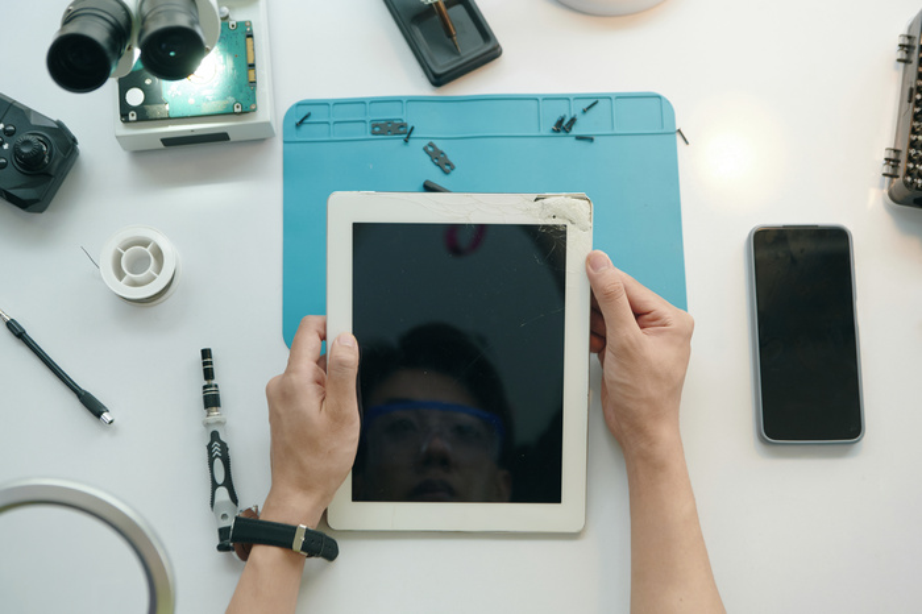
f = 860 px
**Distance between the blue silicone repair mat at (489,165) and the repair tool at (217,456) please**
30.9 cm

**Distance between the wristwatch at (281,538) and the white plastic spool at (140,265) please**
24.1 cm

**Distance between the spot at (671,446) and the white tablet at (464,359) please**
16.4 cm

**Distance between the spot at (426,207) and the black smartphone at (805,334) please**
30.9 cm

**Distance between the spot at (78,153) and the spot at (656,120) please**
46.8 cm

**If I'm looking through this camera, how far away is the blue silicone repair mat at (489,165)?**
68.7 cm

